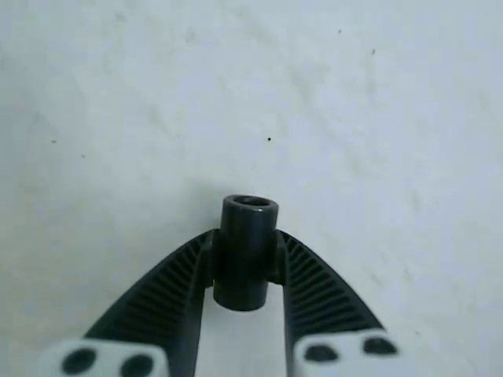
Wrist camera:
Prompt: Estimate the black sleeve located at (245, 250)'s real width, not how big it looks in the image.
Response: The true width of the black sleeve located at (245, 250) is 2.4 centimetres.

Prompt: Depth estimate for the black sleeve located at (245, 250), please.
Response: The camera sees the black sleeve located at (245, 250) at a depth of 11.4 centimetres.

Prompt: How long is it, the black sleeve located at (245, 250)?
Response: Measured along its longest side, the black sleeve located at (245, 250) is about 3.8 centimetres.

